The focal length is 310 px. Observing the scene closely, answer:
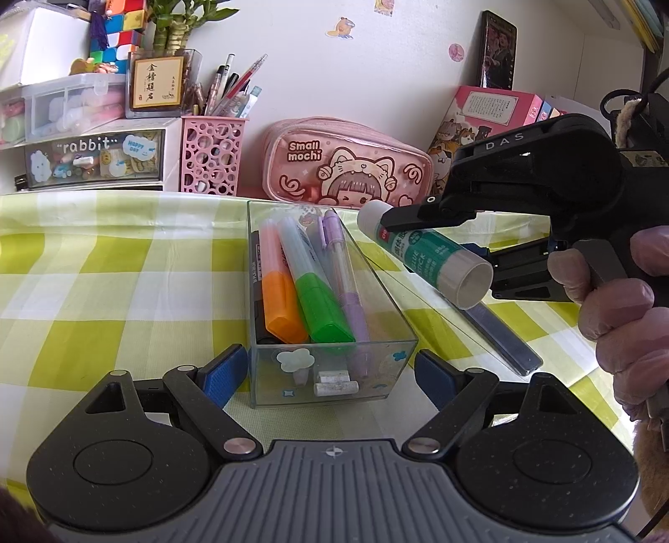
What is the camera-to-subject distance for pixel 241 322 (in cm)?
18.5

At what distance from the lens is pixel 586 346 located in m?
0.233

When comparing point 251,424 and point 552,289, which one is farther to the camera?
point 552,289

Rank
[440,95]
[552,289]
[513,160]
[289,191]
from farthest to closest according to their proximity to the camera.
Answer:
1. [440,95]
2. [289,191]
3. [552,289]
4. [513,160]

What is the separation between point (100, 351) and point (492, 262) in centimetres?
24.1

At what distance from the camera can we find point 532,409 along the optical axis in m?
0.067

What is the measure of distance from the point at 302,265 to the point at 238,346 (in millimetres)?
60

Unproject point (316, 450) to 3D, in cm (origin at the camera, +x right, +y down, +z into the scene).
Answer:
(-0.4, 3.7, 6.0)

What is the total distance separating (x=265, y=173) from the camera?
32.7cm

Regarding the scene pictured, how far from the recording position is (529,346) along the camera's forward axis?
0.213 metres

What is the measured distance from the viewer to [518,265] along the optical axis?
0.550 feet

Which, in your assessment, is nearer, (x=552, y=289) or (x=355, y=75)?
(x=552, y=289)

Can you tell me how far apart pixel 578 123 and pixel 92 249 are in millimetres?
333

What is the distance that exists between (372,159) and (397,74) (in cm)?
16.6

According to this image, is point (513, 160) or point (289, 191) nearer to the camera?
point (513, 160)

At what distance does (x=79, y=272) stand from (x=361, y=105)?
0.398 meters

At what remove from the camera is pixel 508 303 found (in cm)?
27.5

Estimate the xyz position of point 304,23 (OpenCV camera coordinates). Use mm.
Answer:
(-38, -334, 299)

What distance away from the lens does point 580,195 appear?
106mm

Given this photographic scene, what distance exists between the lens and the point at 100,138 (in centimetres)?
18.4

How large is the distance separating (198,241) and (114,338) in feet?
0.419

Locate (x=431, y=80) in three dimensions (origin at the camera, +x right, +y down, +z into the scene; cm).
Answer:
(15.0, -30.8, 39.1)

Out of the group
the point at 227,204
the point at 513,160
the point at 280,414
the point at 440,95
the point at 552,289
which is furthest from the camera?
the point at 440,95
